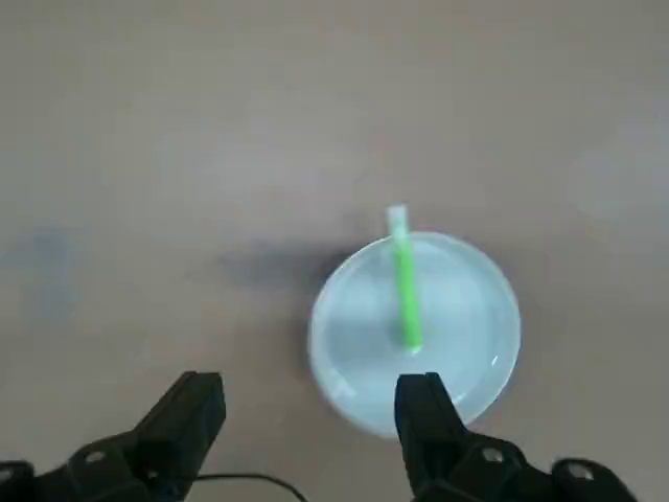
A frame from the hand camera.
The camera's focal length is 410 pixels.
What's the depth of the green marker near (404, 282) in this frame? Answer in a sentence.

The depth of the green marker near (404, 282) is 361 mm.

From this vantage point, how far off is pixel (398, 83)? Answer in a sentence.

The scene depth at pixel (398, 83) is 356 mm.

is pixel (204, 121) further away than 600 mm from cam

no

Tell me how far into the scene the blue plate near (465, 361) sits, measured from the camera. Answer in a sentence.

From the lens, the blue plate near (465, 361) is about 370 mm away.

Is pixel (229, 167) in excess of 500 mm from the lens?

no

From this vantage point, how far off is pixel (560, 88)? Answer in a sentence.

Pixel (560, 88) is at a depth of 361 mm.

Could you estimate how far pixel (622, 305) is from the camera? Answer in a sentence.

In this image, the depth of pixel (622, 305) is roughly 381 mm.

